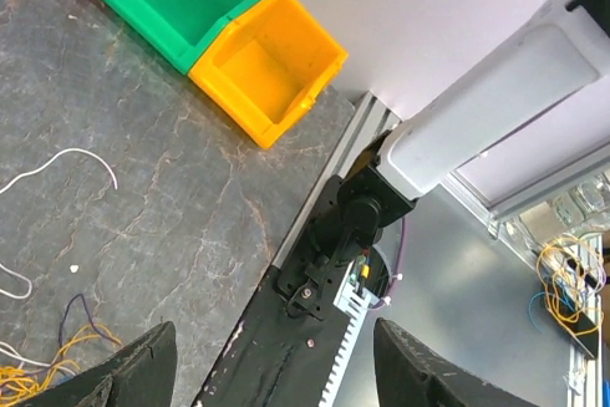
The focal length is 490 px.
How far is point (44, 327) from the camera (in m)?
0.39
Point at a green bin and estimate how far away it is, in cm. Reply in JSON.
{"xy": [179, 9], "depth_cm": 60.3}
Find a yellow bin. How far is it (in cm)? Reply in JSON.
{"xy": [265, 69], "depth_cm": 64.8}
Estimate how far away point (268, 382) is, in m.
0.47
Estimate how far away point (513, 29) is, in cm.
62.2
